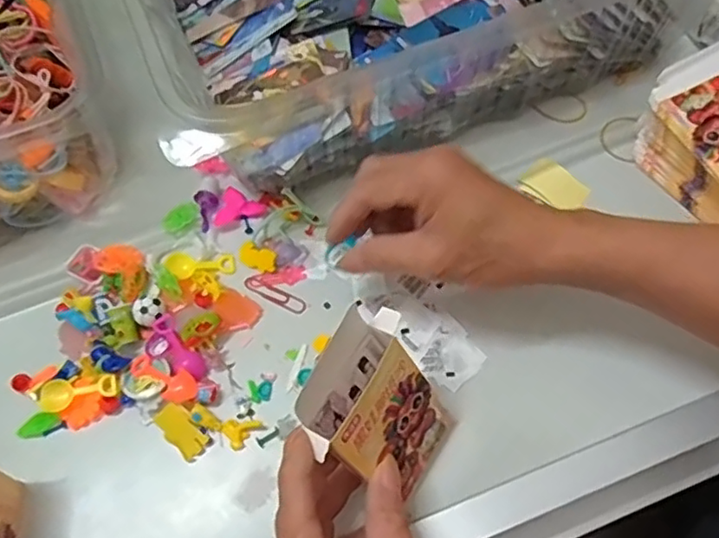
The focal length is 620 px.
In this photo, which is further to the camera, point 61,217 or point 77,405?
point 61,217

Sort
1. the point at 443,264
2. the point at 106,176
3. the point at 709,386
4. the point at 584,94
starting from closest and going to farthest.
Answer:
the point at 443,264
the point at 709,386
the point at 106,176
the point at 584,94

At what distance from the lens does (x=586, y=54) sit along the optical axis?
48.4cm

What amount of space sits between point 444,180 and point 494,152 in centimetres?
16.9

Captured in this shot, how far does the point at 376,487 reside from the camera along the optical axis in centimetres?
33.2

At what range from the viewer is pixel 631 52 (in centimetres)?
51.2

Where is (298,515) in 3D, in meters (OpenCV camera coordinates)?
(-0.029, 0.118, 0.297)

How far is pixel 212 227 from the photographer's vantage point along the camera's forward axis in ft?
1.55

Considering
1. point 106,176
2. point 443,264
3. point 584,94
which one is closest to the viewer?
point 443,264

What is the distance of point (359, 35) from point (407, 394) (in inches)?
11.48

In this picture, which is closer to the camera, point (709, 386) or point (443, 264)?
point (443, 264)

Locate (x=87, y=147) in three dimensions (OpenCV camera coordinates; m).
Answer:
(-0.198, -0.089, 0.455)

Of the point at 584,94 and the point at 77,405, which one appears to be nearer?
the point at 77,405

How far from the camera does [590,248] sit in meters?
0.34

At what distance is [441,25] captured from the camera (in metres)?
0.47

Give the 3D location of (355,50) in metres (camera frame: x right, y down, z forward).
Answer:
(-0.003, -0.169, 0.484)

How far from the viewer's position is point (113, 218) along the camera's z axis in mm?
488

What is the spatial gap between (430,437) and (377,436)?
56 mm

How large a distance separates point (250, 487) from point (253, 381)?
6.7 cm

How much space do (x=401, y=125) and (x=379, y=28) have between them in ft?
0.31

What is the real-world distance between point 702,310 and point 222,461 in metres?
0.29

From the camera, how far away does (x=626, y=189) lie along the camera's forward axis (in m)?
0.48

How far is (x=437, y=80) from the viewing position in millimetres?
449
